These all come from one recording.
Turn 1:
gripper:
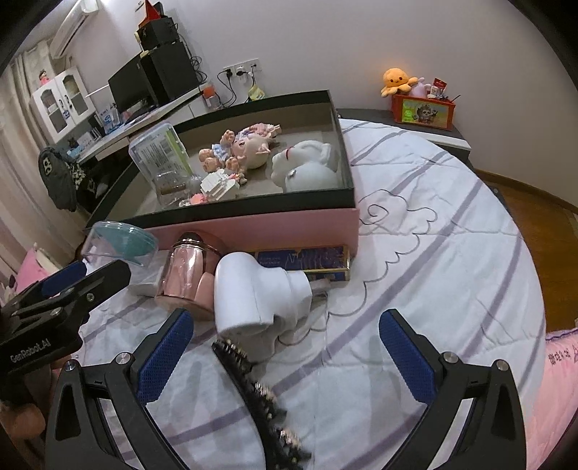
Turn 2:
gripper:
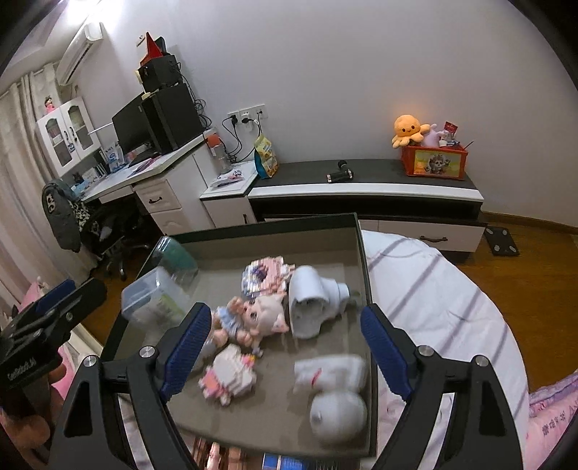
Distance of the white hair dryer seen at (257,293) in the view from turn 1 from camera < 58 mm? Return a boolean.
false

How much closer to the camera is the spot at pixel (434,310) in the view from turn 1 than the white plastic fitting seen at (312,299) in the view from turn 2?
74 mm

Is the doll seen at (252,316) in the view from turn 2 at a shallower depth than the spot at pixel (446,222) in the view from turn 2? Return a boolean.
true

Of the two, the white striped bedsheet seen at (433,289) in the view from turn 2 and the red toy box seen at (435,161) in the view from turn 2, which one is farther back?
the red toy box

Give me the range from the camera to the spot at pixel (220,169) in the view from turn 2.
roughly 1294 mm

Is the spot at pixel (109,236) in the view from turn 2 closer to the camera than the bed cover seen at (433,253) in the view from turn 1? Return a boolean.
false

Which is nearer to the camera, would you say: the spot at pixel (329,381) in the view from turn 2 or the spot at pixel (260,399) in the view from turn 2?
the spot at pixel (329,381) in the view from turn 2

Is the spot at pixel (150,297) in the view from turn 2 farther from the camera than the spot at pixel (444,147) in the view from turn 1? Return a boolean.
false

